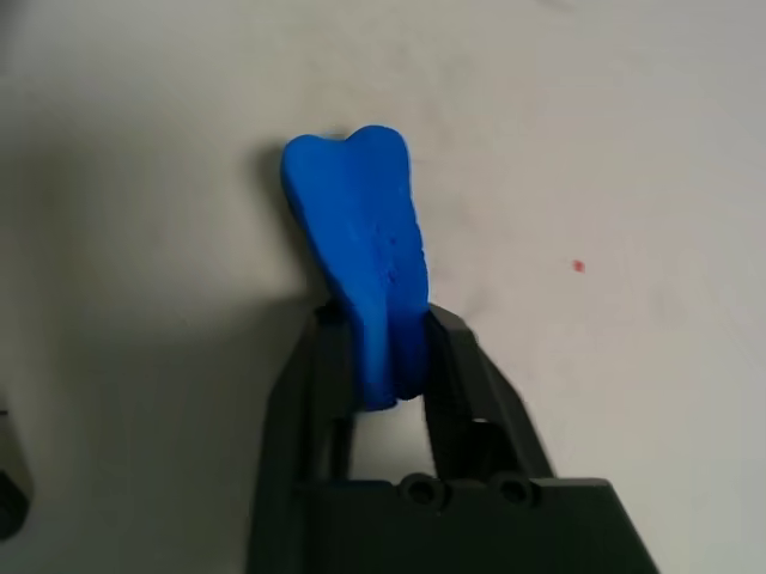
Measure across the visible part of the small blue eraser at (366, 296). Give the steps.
Physical size ≈ 6.9 cm
Edge pixels: (341, 139), (384, 408)
Apparent size = sqrt((384 - 341)^2 + (408 - 139)^2) = 272 px
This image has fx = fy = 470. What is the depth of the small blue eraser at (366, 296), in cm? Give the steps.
Depth = focal length * physical size / apparent size = 470 * 6.9 / 272 = 11.9 cm
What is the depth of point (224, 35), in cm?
14.2
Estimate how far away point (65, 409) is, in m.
0.14
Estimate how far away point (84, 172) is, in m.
0.14
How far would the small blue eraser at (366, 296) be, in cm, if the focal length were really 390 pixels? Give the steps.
Depth = focal length * physical size / apparent size = 390 * 6.9 / 272 = 9.9 cm
